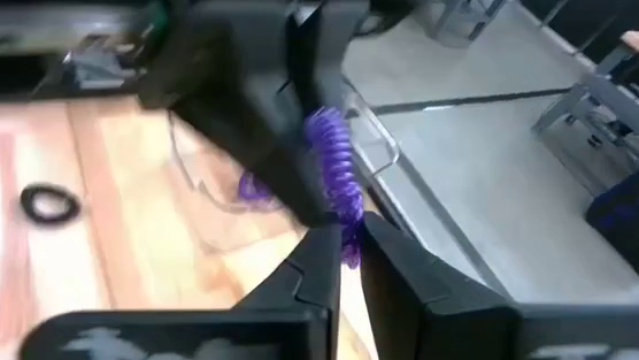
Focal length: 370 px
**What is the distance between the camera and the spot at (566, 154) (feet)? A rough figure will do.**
9 feet

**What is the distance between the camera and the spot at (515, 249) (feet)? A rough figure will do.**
6 feet

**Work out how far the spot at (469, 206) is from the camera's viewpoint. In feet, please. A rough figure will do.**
7 feet

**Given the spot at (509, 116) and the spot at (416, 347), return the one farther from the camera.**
the spot at (509, 116)

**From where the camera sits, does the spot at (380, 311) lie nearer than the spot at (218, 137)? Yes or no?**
yes

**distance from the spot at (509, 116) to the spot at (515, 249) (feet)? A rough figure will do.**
4 feet

